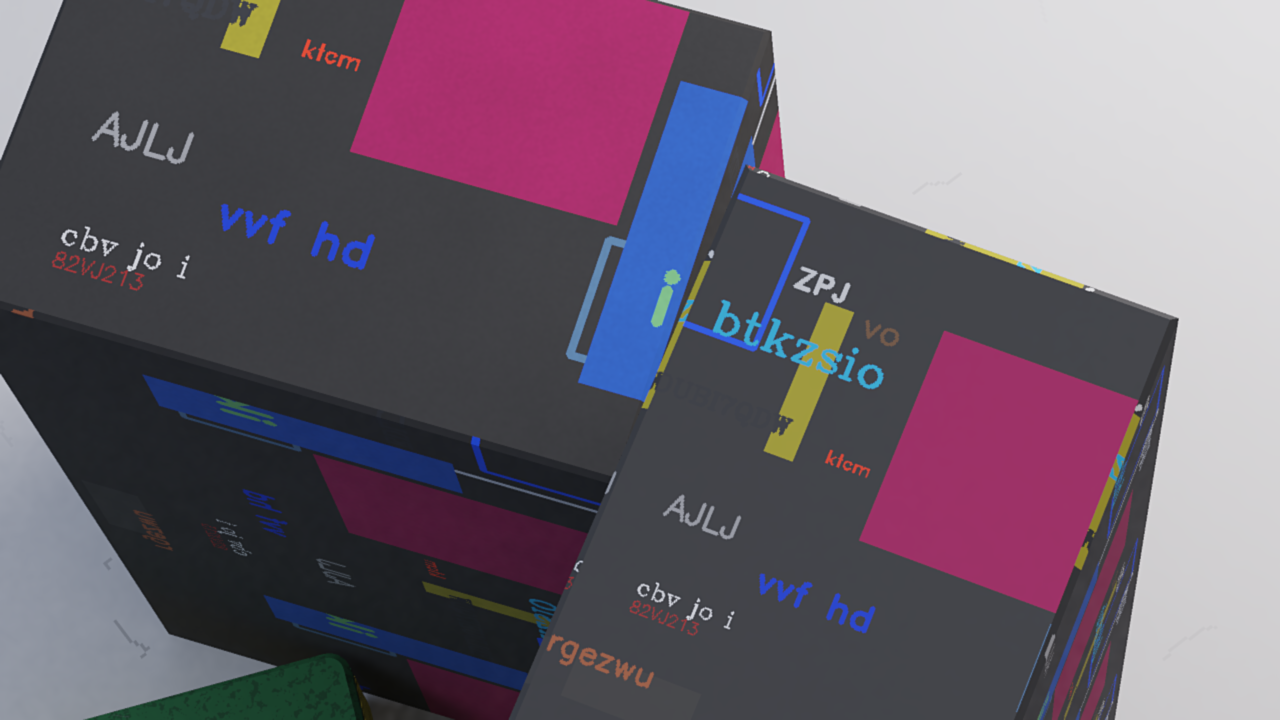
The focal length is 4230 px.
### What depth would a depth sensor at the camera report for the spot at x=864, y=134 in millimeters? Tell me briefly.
739 millimetres from the camera.

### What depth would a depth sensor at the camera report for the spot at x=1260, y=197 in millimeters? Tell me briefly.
730 millimetres from the camera.

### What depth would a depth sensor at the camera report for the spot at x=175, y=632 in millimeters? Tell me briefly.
714 millimetres from the camera.

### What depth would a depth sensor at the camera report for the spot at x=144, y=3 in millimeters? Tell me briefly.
568 millimetres from the camera.

